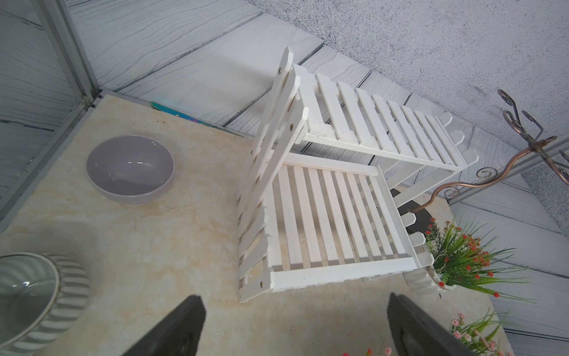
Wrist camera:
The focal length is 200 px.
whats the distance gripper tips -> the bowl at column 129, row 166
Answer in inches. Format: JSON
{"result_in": 15.5}
